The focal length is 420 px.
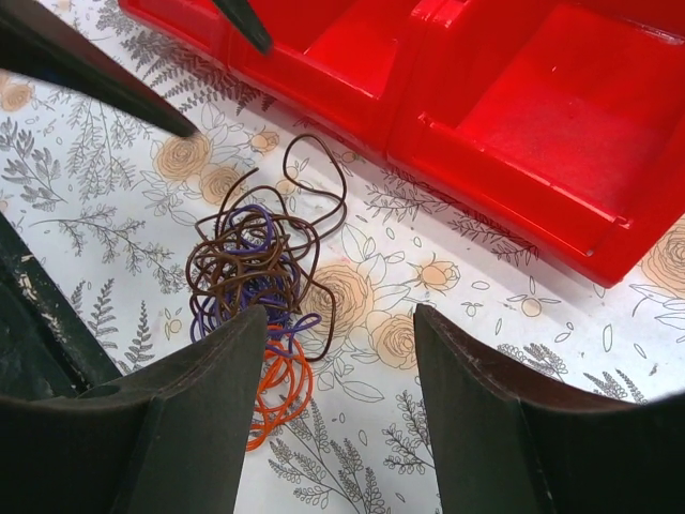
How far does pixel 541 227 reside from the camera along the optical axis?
0.182 m

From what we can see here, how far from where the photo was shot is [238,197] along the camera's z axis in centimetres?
25.7

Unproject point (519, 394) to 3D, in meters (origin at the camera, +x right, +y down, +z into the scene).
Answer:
(0.031, 0.023, 0.073)

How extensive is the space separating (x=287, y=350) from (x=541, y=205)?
0.446ft

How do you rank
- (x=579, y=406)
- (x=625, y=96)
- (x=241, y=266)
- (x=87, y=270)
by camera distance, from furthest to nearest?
1. (x=87, y=270)
2. (x=625, y=96)
3. (x=241, y=266)
4. (x=579, y=406)

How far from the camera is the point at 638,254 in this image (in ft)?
0.530

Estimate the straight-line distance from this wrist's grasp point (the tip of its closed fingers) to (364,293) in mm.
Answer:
72

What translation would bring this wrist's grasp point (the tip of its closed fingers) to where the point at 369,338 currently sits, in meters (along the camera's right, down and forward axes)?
(0.015, 0.020, 0.062)

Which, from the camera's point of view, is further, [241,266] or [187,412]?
[241,266]

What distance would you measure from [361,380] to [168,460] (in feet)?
0.473

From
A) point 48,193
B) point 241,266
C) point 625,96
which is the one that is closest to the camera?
point 241,266

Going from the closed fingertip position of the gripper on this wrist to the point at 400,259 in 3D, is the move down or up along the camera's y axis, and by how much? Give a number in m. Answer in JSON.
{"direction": "up", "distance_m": 0.020}

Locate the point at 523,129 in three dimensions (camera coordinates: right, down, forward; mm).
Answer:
(102, -74, 235)

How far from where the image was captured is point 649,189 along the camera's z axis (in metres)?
0.176

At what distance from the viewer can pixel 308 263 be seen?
0.763ft

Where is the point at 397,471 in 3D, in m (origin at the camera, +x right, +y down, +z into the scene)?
(0.025, 0.094, 0.187)

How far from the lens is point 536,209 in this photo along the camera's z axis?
0.181m

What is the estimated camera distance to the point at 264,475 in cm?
19.7

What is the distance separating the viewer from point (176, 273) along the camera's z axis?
246mm

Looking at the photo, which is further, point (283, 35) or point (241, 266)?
point (283, 35)

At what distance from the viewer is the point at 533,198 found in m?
0.180

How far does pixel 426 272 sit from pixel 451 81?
3.67 inches

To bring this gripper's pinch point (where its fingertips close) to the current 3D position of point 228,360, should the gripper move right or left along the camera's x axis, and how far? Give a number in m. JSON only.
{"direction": "left", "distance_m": 0.026}

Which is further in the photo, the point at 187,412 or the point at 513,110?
the point at 513,110

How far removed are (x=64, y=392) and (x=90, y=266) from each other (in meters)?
0.075

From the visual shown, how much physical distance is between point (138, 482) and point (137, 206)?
0.242 metres

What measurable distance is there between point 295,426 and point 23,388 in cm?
16.9
